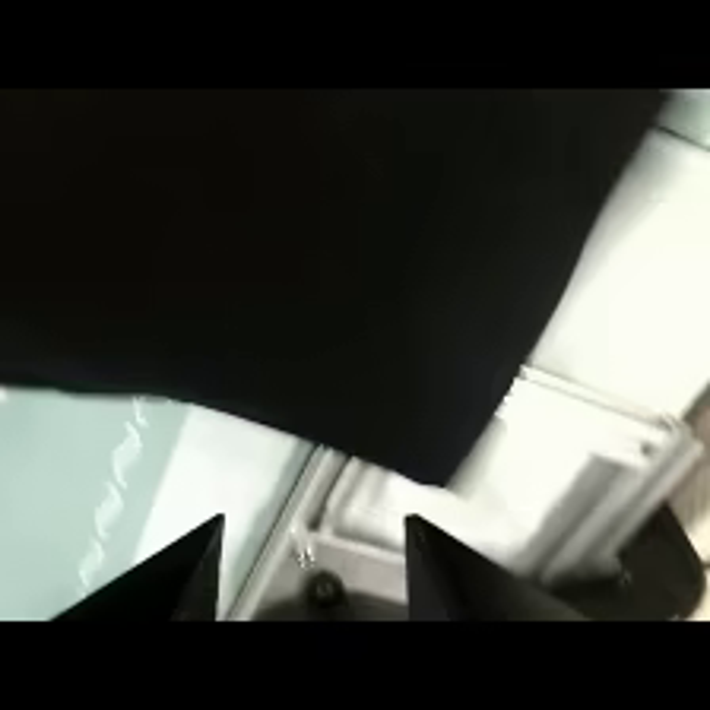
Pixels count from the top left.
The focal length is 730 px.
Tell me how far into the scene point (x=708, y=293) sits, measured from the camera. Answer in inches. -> roughly 14.7 in
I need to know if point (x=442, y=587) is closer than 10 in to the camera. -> yes
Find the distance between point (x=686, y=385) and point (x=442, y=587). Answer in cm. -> roughly 30.9 cm
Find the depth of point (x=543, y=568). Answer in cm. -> roughly 47.3 cm
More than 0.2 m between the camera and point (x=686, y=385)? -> yes
